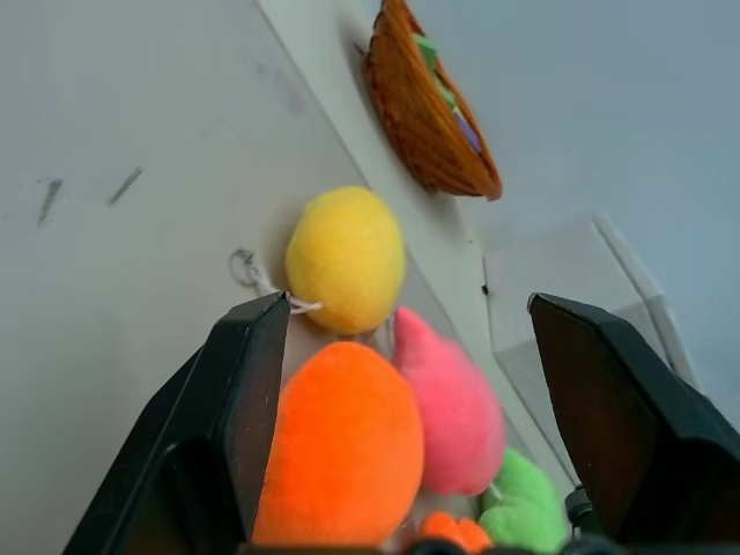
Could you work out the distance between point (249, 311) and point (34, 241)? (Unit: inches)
3.4
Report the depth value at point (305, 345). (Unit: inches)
8.5
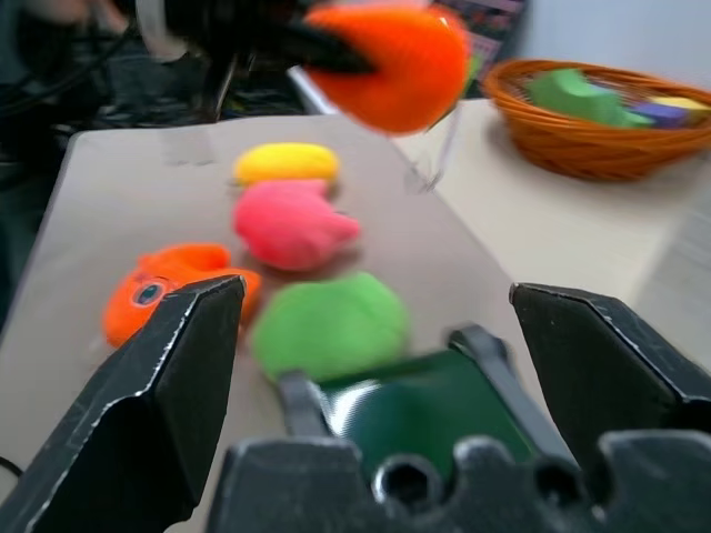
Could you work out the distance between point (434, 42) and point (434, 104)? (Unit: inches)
1.2
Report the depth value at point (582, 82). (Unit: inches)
20.3
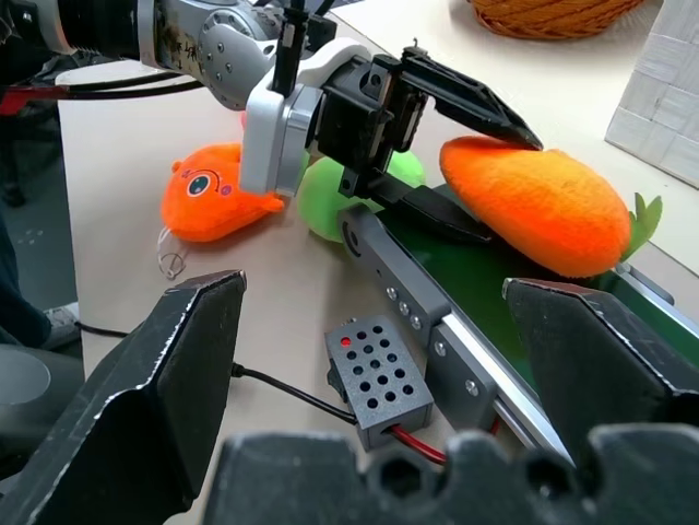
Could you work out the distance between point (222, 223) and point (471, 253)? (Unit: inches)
6.9
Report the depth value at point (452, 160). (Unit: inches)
8.7
